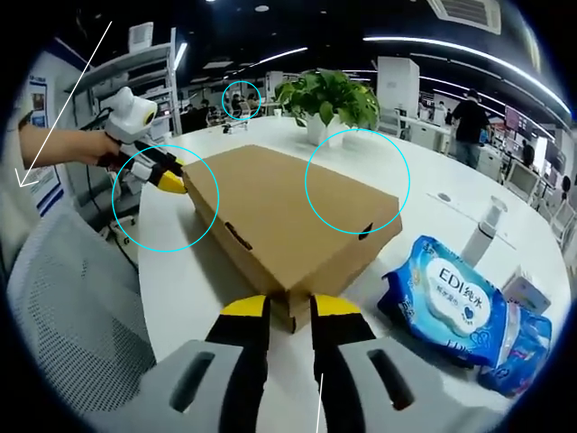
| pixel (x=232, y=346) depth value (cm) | 5.8 |
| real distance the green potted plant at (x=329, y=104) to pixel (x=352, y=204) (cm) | 46.2 |
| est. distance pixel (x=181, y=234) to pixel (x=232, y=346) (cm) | 27.4 |
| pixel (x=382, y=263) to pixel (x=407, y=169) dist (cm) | 42.5 |
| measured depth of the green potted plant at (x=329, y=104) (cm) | 49.5 |
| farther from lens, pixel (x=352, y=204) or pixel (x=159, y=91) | pixel (x=159, y=91) |
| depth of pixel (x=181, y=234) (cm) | 28.1 |
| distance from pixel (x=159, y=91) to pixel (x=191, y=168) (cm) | 198.2 |
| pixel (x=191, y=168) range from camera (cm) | 27.1 |
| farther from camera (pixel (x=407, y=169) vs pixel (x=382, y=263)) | pixel (x=407, y=169) |
